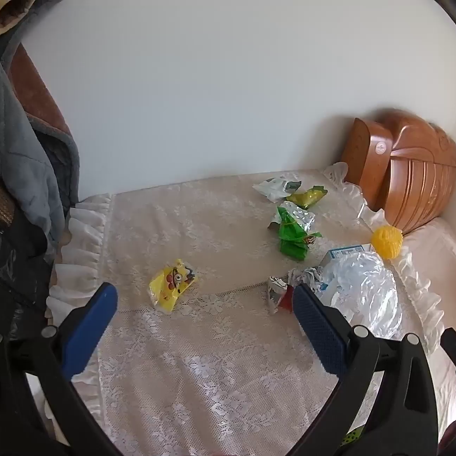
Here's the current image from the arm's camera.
Operator: I'd like to know the width of the yellow cartoon wrapper located at (x=174, y=279). A rough figure will do.
Robot: 2 inches
Operator: distance the yellow cartoon wrapper located at (x=174, y=279) and the green snack packet located at (x=304, y=200)
A rough figure will do.
Robot: 13 inches
